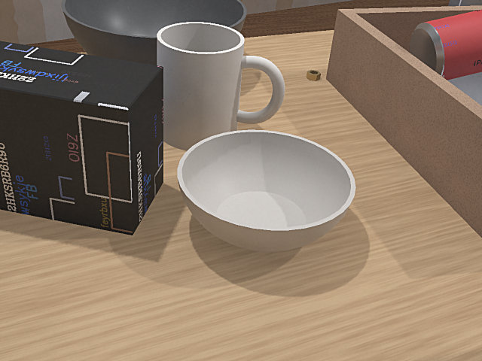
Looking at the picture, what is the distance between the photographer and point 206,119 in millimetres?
456

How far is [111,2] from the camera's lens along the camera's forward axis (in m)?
0.621

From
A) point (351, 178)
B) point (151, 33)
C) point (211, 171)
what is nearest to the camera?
point (351, 178)

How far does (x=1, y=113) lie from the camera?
345 millimetres

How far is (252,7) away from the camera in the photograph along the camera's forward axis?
359.6cm

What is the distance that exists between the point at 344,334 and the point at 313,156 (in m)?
0.140

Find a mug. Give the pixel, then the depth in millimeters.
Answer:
[208,82], 438 millimeters

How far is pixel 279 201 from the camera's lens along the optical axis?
416mm

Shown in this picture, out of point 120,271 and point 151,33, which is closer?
point 120,271

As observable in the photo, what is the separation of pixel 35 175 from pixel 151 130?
0.258ft

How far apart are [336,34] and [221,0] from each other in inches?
5.16

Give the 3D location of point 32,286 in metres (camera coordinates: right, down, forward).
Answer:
(-0.122, 0.062, 0.335)

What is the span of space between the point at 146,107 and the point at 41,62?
0.076m

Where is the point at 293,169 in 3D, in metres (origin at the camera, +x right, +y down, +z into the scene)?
(0.039, -0.008, 0.425)

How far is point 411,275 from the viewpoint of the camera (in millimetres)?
367

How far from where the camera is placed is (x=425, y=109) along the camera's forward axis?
1.481ft

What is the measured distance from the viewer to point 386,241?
39.4 centimetres

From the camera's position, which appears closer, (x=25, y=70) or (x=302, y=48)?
(x=25, y=70)
